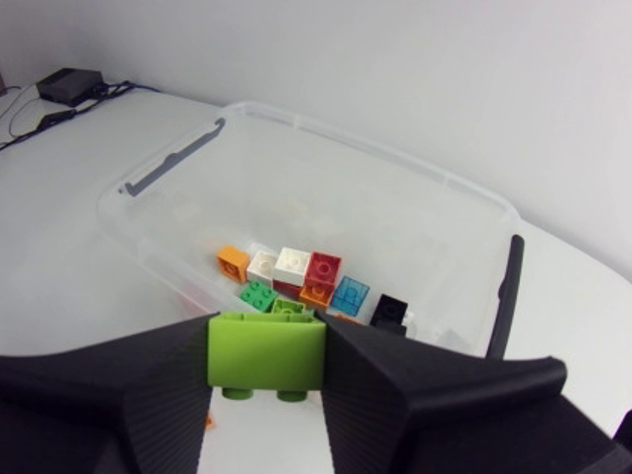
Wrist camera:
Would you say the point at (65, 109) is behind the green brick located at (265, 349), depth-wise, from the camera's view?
Yes
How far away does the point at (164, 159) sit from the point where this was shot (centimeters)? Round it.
Approximately 26 cm
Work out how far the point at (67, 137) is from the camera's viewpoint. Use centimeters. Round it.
Approximately 59 cm
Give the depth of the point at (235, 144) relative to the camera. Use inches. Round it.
Approximately 13 in
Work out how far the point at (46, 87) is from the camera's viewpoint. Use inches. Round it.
Approximately 27 in
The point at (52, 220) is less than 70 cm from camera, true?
Yes
